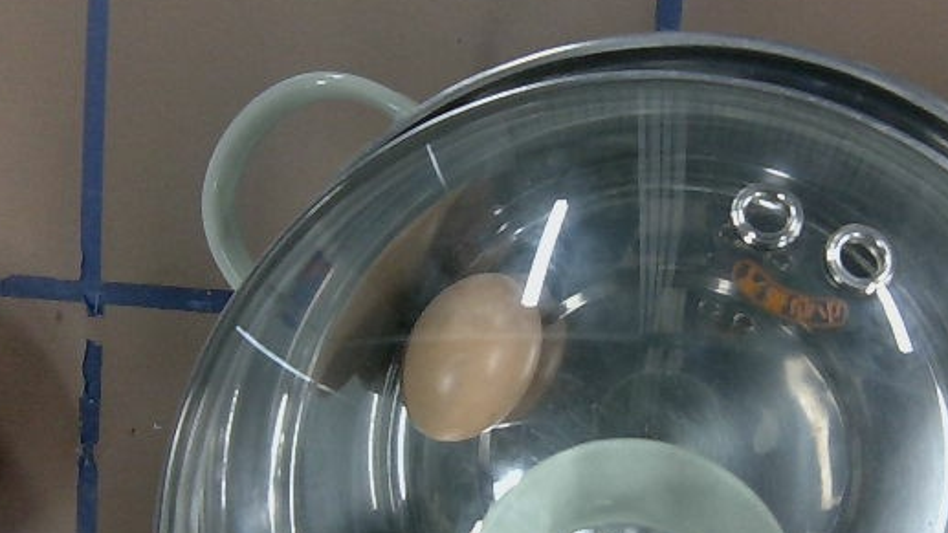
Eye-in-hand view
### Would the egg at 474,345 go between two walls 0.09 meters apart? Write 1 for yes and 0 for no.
1

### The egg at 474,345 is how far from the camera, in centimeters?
26.9 centimeters

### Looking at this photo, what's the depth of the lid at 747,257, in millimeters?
263 millimeters

